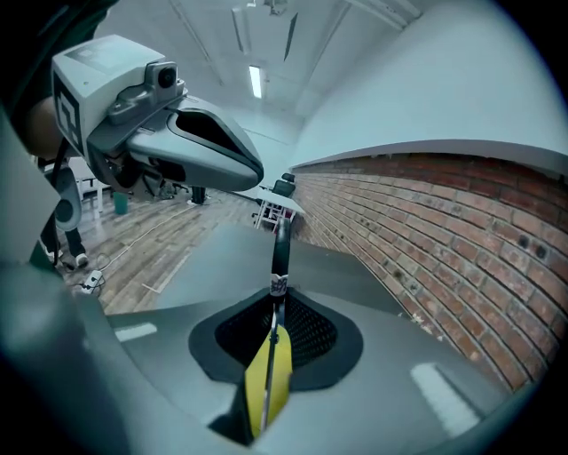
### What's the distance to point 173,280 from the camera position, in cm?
about 23.7 cm

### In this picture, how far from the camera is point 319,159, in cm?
about 159.4 cm

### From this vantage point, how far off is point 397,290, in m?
about 0.457 m

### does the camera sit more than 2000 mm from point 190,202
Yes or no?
yes

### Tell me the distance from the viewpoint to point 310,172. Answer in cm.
about 224.4 cm

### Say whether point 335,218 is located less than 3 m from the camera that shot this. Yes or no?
yes

